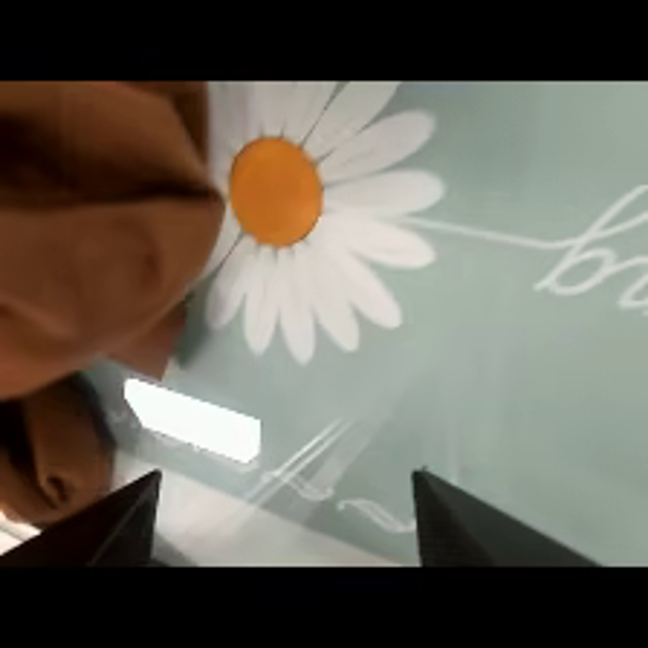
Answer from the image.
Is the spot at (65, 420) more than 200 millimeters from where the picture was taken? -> yes
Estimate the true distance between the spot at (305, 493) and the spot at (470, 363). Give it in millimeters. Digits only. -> 99
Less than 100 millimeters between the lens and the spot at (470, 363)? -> no
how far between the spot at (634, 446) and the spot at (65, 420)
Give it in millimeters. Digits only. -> 243
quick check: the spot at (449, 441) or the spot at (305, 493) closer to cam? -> spot at (449, 441)
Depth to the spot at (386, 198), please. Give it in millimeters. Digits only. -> 227
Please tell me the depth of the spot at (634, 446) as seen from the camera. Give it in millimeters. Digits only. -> 216
